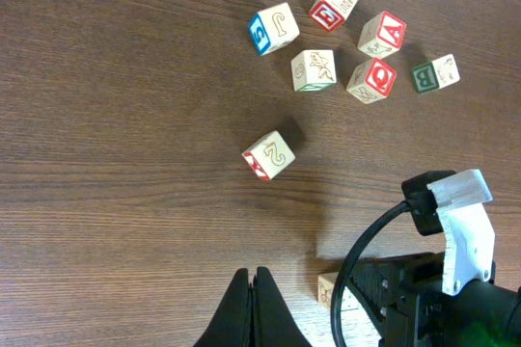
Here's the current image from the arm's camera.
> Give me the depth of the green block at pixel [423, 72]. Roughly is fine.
about 0.34 meters
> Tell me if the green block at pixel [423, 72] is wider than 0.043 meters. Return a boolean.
false
